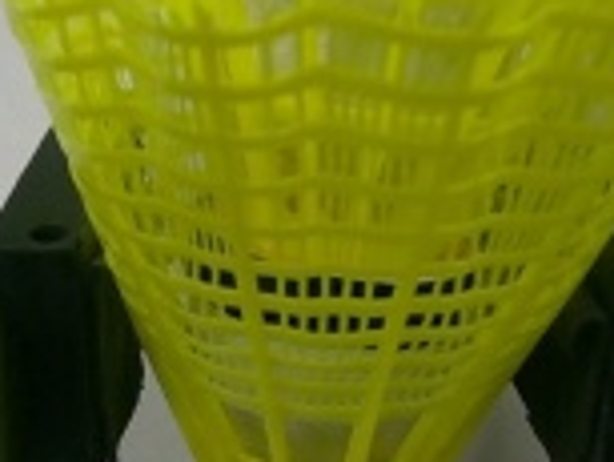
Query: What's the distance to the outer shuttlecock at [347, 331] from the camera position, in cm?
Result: 7.2 centimeters
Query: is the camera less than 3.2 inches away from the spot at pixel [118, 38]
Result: yep
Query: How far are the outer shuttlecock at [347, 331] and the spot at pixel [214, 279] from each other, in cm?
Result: 1.2 centimeters
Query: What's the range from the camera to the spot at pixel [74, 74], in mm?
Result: 64 millimeters
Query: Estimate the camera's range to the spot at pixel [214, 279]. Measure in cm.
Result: 7.0 centimeters
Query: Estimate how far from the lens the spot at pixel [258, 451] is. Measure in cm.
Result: 8.2 centimeters
